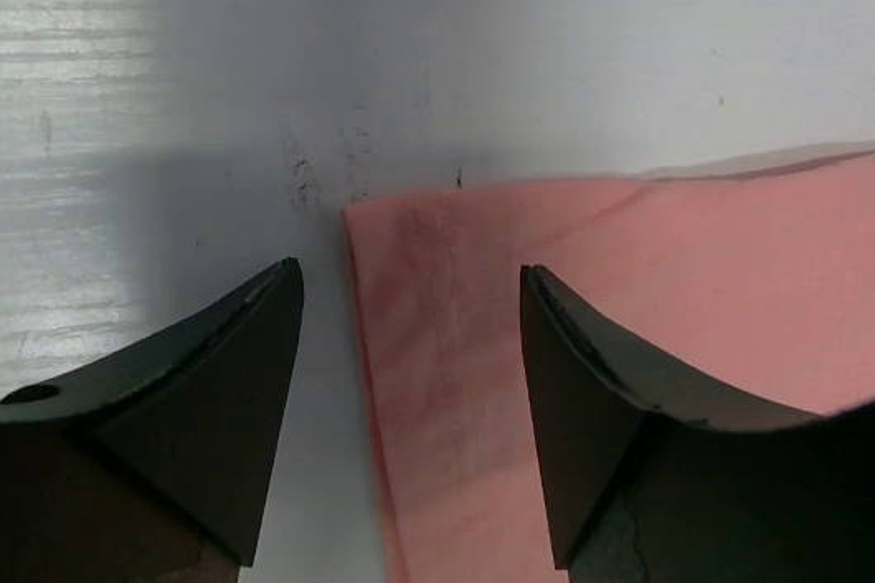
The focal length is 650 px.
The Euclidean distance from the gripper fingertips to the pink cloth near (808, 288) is 14 cm.
